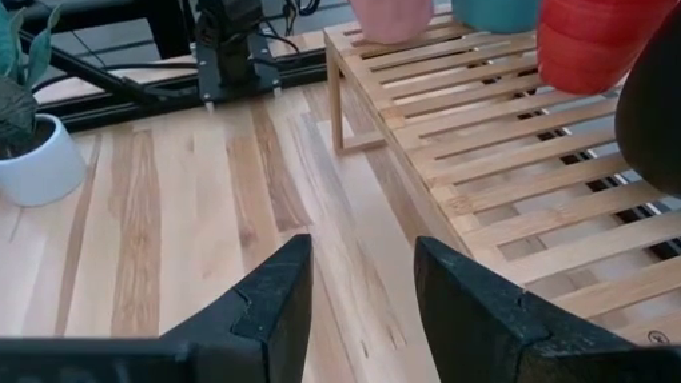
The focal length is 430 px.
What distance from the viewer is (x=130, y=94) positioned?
0.662 meters

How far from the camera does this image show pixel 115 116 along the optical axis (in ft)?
2.206

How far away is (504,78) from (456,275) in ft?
1.165

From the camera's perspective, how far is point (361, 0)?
0.395 m

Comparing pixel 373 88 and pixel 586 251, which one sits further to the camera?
pixel 373 88

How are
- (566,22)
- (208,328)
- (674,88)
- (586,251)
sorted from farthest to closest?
(566,22)
(586,251)
(674,88)
(208,328)

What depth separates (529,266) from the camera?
251 millimetres

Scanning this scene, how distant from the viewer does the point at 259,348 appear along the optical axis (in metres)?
0.056

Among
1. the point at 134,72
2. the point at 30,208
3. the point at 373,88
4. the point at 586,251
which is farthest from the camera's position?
the point at 134,72

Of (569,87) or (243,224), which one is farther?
(243,224)

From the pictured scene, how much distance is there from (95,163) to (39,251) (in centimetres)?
15.7

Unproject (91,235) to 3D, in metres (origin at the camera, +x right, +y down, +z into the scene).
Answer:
(-0.301, 0.053, 0.511)

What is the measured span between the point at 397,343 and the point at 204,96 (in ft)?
1.562

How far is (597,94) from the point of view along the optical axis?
0.361 metres

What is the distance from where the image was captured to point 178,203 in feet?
1.776

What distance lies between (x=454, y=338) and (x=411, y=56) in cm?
37.1

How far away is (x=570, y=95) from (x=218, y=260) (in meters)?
0.377

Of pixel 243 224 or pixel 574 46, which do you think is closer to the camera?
pixel 574 46

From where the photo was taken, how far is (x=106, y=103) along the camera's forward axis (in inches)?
27.11

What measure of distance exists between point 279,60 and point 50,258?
0.469 meters

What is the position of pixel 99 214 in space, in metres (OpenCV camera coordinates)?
(-0.304, 0.029, 0.534)

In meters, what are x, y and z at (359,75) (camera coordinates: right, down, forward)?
(0.017, -0.108, 0.403)

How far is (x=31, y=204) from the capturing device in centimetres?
55.0
